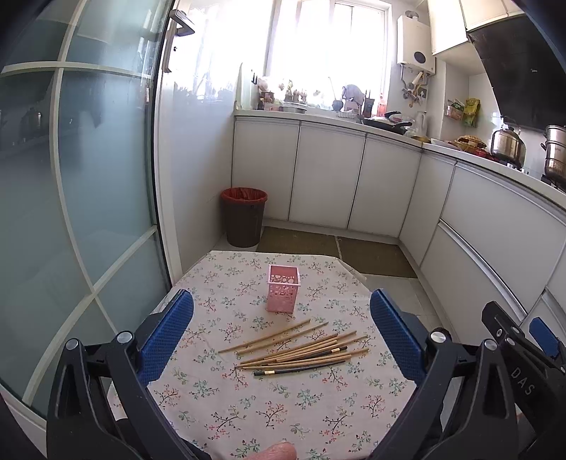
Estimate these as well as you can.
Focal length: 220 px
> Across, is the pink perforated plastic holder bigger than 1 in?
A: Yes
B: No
A
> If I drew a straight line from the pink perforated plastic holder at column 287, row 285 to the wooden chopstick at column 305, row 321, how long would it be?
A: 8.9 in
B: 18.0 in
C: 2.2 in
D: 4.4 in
D
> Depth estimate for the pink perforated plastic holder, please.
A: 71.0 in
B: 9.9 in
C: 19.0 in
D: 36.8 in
C
